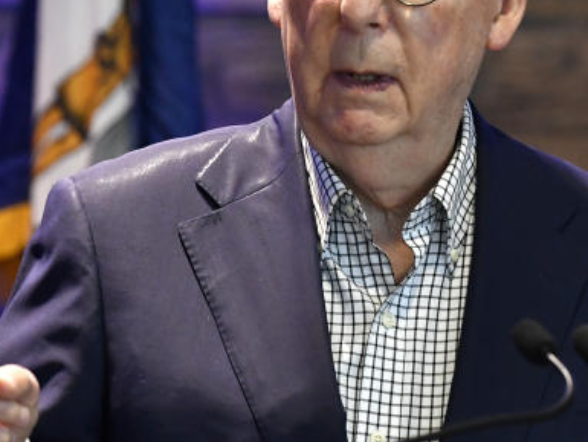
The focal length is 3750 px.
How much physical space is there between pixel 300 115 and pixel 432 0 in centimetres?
18

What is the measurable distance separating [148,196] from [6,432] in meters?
0.64

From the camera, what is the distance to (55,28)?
5.37m

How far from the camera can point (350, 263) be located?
11.6 ft

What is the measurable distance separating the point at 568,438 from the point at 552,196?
346mm

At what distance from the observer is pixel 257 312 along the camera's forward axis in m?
3.36

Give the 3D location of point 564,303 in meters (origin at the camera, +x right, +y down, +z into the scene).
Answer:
(0.25, 0.08, 3.53)

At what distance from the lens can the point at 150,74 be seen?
5427 mm

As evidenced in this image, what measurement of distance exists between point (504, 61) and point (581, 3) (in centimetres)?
17

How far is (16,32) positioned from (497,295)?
2188 mm

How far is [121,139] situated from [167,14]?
0.65 ft

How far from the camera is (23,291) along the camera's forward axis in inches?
134

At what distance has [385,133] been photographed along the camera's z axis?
11.1 feet

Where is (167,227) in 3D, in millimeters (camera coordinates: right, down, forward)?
(-116, 6, 3435)

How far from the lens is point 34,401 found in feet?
9.46

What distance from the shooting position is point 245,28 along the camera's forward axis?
20.3 feet

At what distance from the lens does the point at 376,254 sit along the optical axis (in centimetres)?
356

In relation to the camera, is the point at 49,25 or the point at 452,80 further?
the point at 49,25

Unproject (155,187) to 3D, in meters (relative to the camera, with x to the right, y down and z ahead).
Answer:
(-0.13, -0.03, 3.49)

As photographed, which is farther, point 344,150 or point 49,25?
point 49,25
